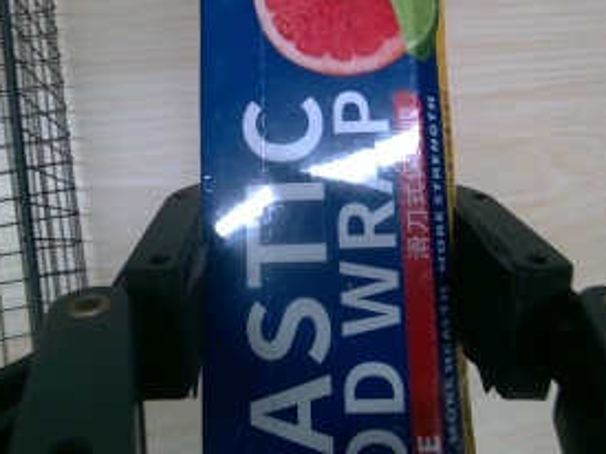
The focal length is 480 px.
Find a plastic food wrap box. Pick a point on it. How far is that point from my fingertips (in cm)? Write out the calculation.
Where the fingertips would meet: at (321, 217), depth: about 11.2 cm
Plastic food wrap box: at (322, 199), depth: about 7.9 cm
Forward = object depth - fingertip depth = 7.9 - 11.2 = -3.3 cm
Right of the fingertips: about -0.3 cm
Down from the fingertips: about -0.5 cm
Distance = sqrt(forward^2 + right^2 + down^2) = sqrt((-3.3)^2 + (-0.3)^2 + (-0.5)^2) = 3.4 cm
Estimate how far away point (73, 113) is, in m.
0.233
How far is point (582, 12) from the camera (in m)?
0.285
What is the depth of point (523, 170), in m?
0.268
